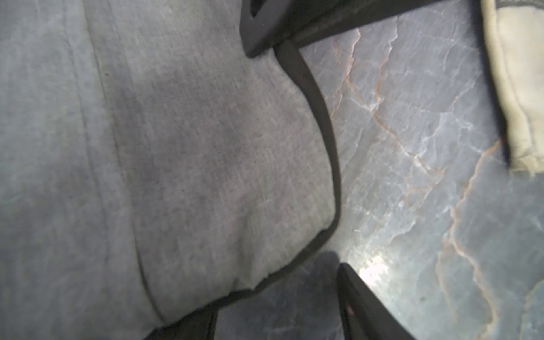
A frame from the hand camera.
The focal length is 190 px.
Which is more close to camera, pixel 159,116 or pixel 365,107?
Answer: pixel 159,116
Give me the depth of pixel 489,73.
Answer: ~11.1 cm
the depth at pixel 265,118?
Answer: ~9.9 cm
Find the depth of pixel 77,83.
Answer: ~8.5 cm
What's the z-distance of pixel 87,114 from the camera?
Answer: ~8.3 cm
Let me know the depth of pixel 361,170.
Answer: ~10.7 cm
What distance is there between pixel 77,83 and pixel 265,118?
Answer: ~8.6 cm
